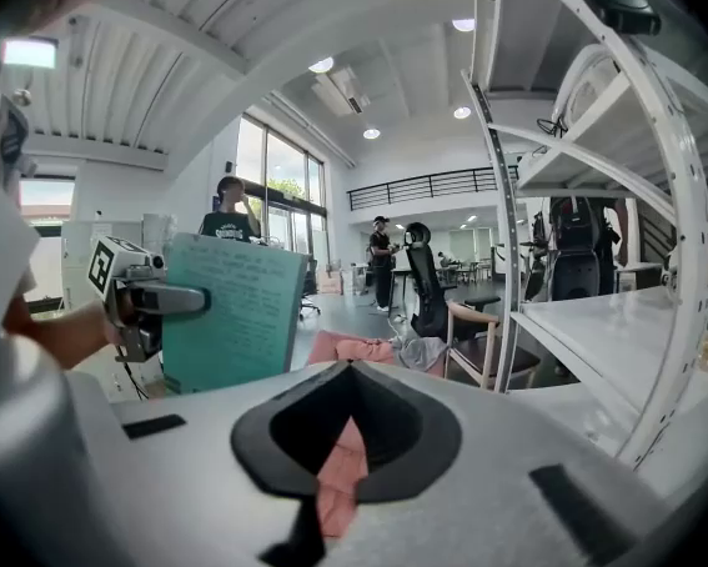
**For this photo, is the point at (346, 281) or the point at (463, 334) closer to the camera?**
the point at (463, 334)

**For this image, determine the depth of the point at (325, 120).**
4.36 metres

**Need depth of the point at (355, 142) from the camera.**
5.66 metres

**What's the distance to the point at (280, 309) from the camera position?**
0.18 metres

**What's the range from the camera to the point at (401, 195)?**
5.84 metres

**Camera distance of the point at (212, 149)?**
2.29 metres

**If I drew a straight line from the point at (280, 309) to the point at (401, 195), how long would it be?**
6.62 metres

